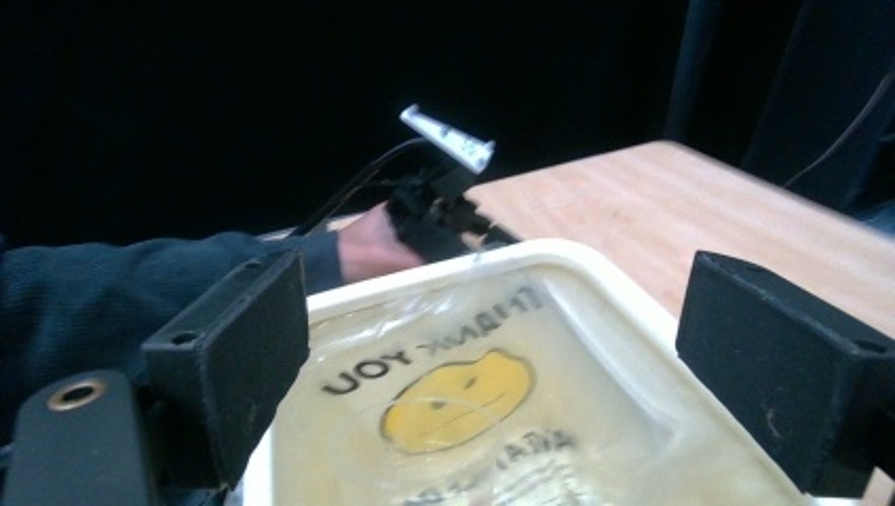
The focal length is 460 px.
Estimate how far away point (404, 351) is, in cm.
23.3
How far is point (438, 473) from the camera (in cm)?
27.7
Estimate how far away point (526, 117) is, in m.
1.342
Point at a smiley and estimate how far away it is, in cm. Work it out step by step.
Pixel: (454, 403)
Endpoints: (391, 441), (525, 360)
Apparent size = sqrt((525 - 391)^2 + (441 - 360)^2) = 157 px
Actual size ≈ 8.9 cm
Distance from the camera = focal length * actual size / apparent size = 460 * 8.9 / 157 = 26.1 cm
